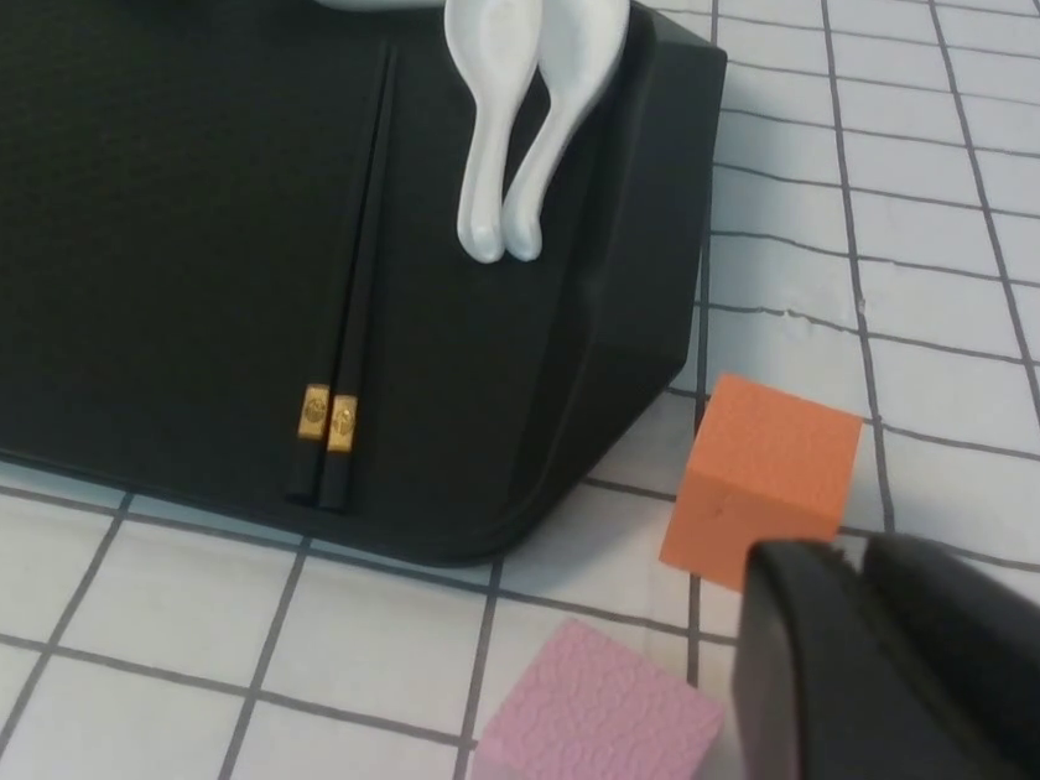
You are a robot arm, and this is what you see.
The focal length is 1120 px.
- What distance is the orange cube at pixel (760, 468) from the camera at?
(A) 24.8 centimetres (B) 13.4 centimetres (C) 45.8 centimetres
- A
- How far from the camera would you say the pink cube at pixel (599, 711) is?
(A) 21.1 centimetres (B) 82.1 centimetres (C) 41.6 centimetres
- A
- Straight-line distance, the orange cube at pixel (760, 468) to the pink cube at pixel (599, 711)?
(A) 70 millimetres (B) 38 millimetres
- A
